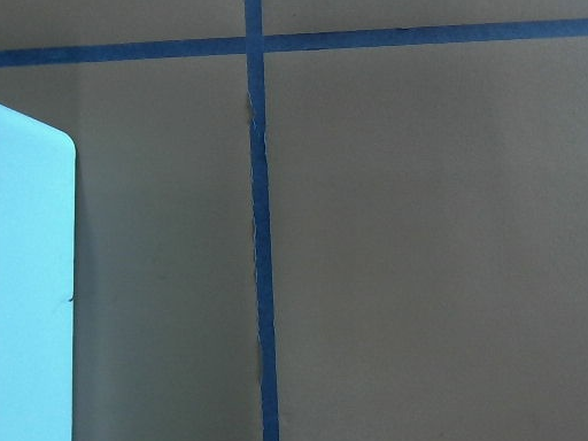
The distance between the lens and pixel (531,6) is 12 inches.
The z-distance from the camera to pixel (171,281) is 13 inches.
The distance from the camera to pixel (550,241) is 12 inches.
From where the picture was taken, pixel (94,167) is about 13 inches away.
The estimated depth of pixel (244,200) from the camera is 13 inches.
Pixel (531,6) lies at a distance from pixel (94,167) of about 11 inches.
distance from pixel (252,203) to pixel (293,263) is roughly 2 inches
